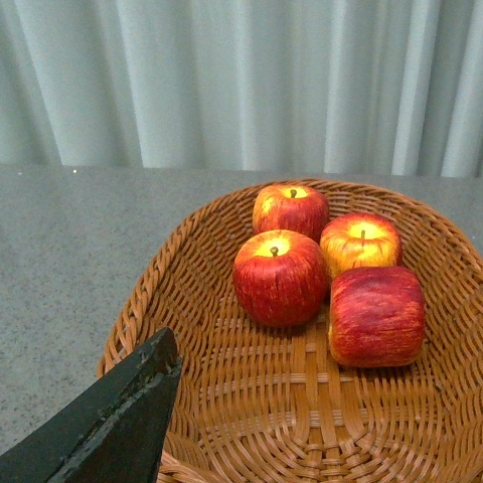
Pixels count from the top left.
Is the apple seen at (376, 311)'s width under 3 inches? yes
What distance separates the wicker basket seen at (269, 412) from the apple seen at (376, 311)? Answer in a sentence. The wicker basket seen at (269, 412) and the apple seen at (376, 311) are 4 inches apart.
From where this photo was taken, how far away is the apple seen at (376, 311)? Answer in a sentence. The z-distance from the camera to the apple seen at (376, 311) is 10 inches.
